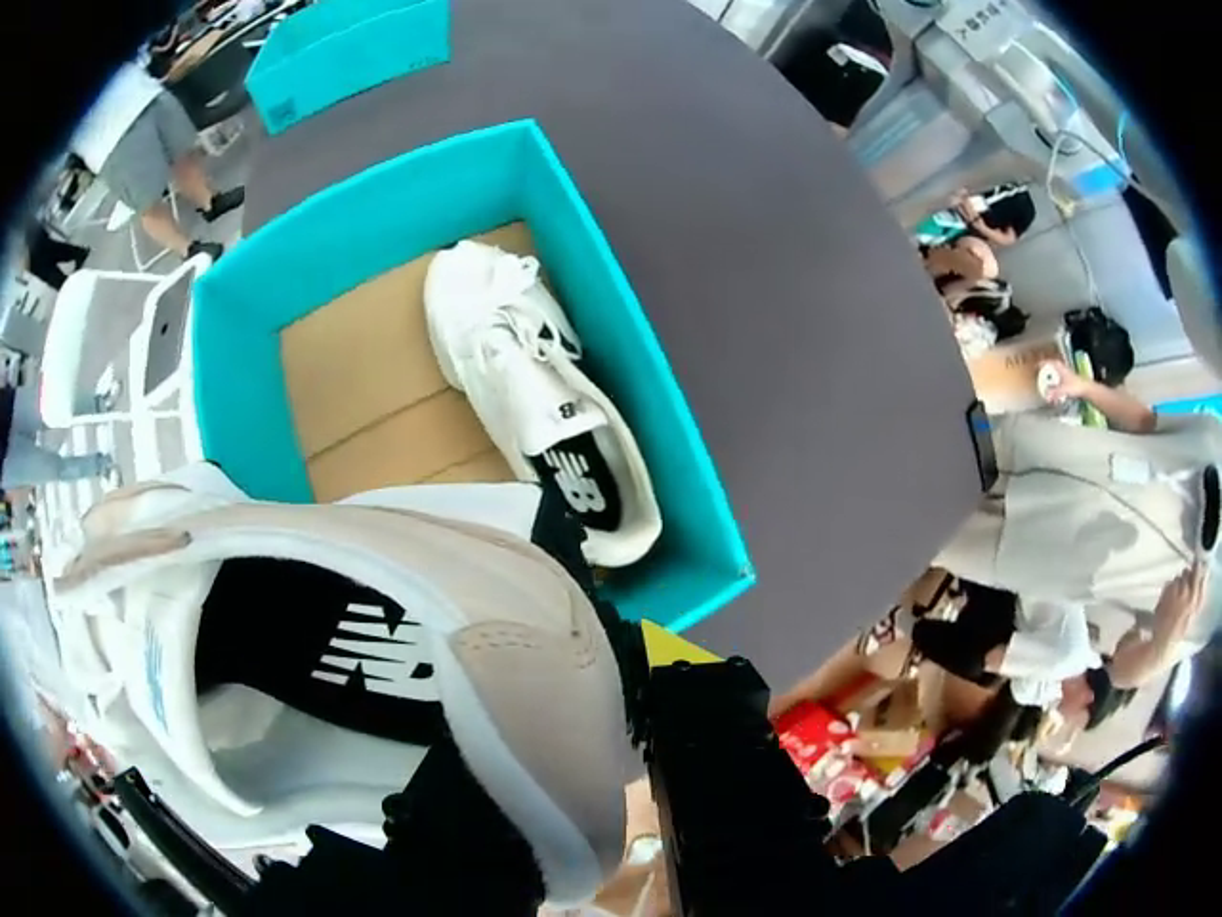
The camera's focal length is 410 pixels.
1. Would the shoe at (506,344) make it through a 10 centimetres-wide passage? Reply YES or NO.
YES
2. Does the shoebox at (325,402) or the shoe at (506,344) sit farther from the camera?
The shoebox
